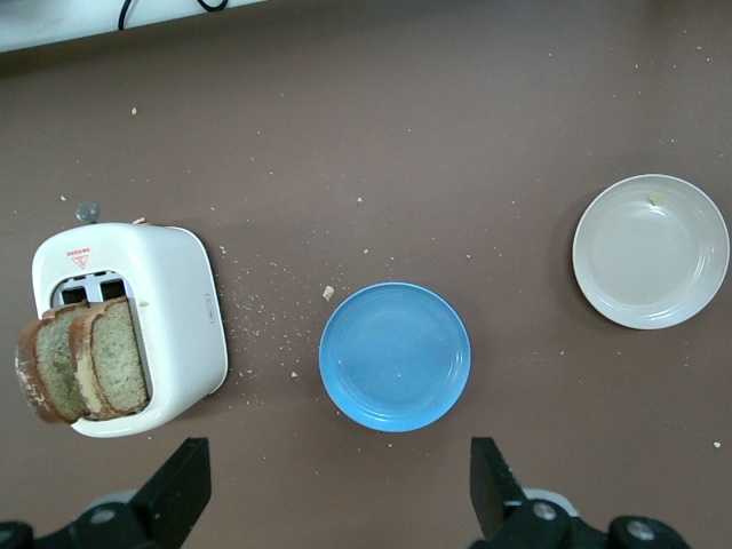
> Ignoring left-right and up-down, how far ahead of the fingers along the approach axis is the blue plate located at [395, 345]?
17 in
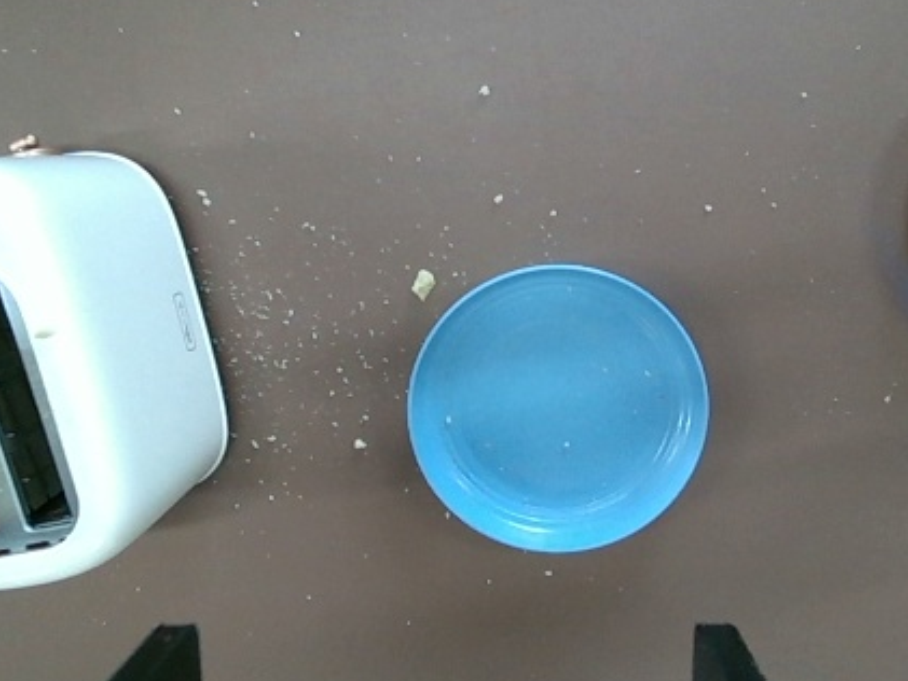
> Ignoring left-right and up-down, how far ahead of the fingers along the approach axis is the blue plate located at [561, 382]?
16 in
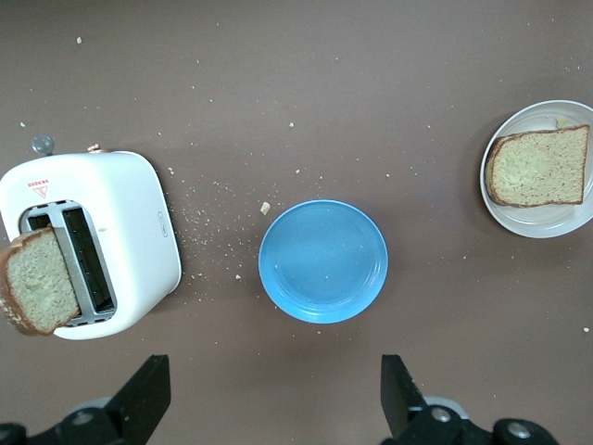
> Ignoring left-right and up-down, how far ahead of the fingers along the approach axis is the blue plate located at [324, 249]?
16 in
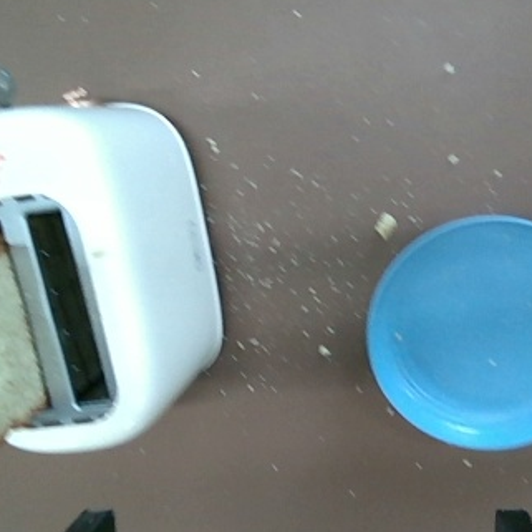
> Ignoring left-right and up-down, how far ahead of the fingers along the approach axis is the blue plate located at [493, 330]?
15 in
